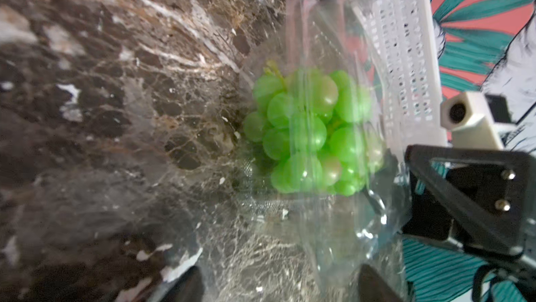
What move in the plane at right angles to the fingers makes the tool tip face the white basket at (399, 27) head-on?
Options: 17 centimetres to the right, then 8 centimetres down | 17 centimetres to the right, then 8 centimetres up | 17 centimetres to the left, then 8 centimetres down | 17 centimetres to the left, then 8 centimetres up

17 centimetres to the right, then 8 centimetres up

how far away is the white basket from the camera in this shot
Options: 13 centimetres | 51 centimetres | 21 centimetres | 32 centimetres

32 centimetres

